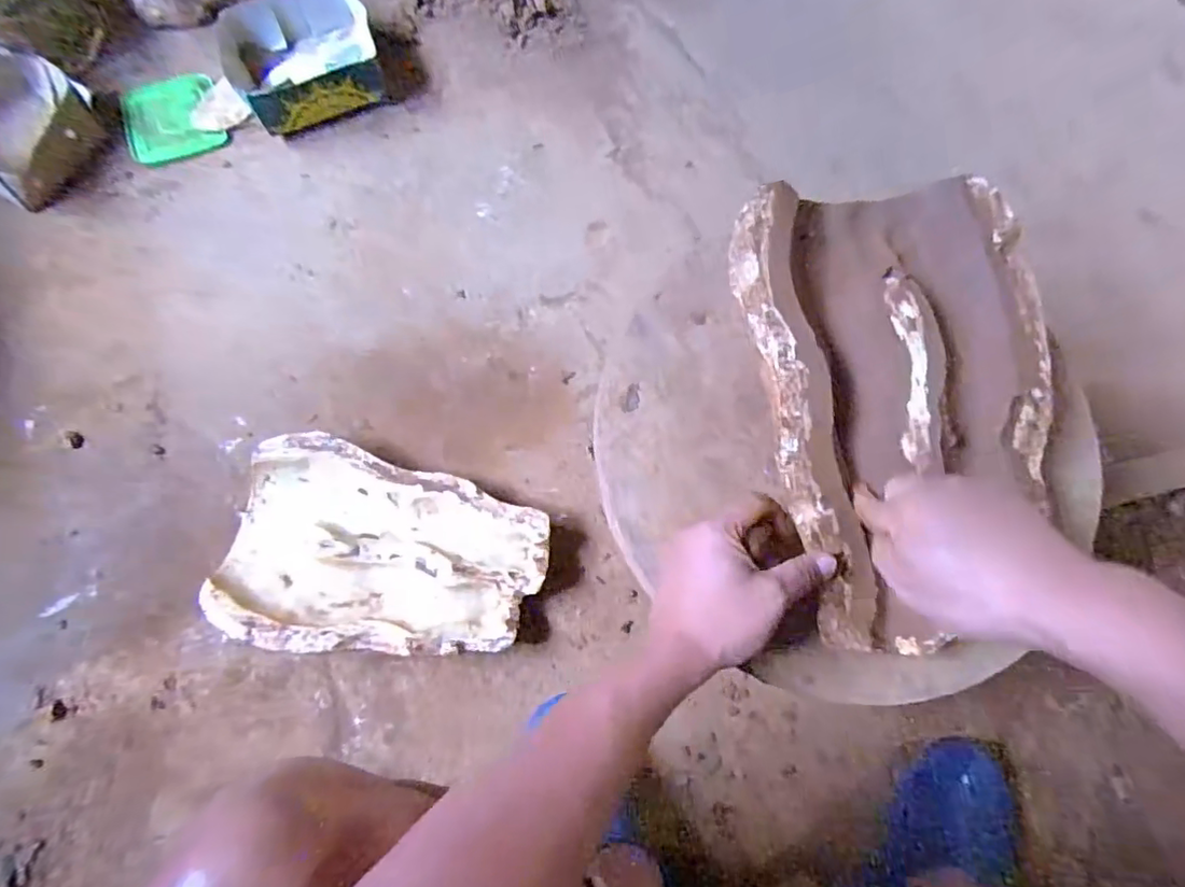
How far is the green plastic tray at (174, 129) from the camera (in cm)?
89.0
